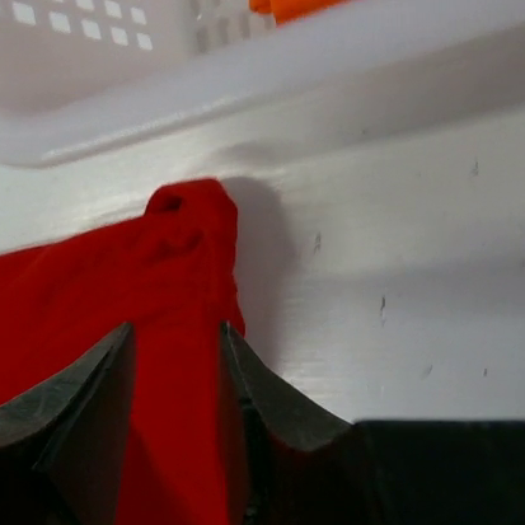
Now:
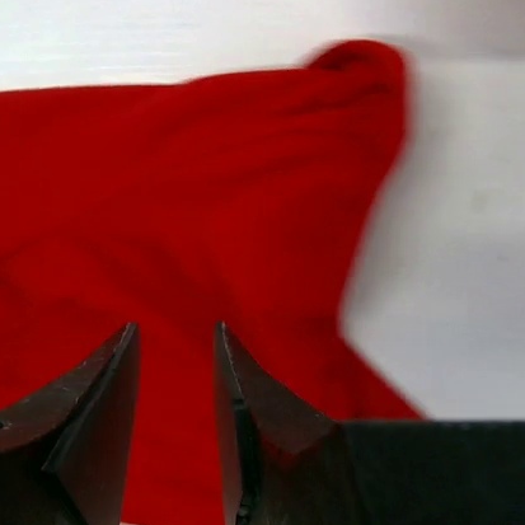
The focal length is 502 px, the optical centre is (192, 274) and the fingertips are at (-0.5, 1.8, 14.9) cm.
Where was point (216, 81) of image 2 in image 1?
[84, 237]
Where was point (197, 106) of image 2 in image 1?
[72, 263]
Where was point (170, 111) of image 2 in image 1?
[55, 269]
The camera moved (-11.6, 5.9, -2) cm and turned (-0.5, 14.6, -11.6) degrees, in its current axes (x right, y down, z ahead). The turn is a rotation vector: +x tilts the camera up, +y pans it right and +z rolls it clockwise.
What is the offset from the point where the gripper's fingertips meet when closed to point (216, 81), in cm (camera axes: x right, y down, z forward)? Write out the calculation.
Same point in image 1: (84, 237)
Lens distortion: small
With the camera's turn undone = (84, 237) rotated by (0.5, -14.6, 11.6) degrees = (-49, 192)
Disparity in x = -49 - 216 = -265 px
Pixels from centre = -49 - 192 = -241 px
Depth = (focal length * move right - pixels from centre * move ahead) / disparity = (502 * (-11.6) - (-241) * (-2)) / (-265) = (-5823.2 - 482) / (-265) = -6305.2 / (-265) = 23.8 cm
Right of the camera = (x - centre x) * depth / focal length = (216 - 192) * 23.8 / 502 = 1.1 cm
Down from the camera = (y - centre y) * depth / focal length = (81 - 274) * 23.8 / 502 = -9.2 cm
Offset = (right, down, depth) - fingertips = (1.1, -9.2, 23.8) - (-0.5, 1.8, 14.9) = (1.6, -11.0, 8.9) cm
Between the fingers? no
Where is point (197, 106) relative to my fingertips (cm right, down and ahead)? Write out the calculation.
Same point in image 1: (72, 263)
Lens distortion: small
With the camera's turn undone = (72, 263) rotated by (0.5, -14.6, 11.6) degrees = (-69, 217)
Disparity in x = -69 - 197 = -266 px
Pixels from centre = -69 - 192 = -261 px
Depth = (focal length * move right - pixels from centre * move ahead) / disparity = (502 * (-11.6) - (-261) * (-2)) / (-266) = (-5823.2 - 522) / (-266) = -6345.2 / (-266) = 23.9 cm
Right of the camera = (x - centre x) * depth / focal length = (197 - 192) * 23.9 / 502 = 0.2 cm
Down from the camera = (y - centre y) * depth / focal length = (106 - 274) * 23.9 / 502 = -8.0 cm
Offset = (right, down, depth) - fingertips = (0.2, -8.0, 23.9) - (-0.5, 1.8, 14.9) = (0.7, -9.8, 9.0) cm
Between the fingers? no
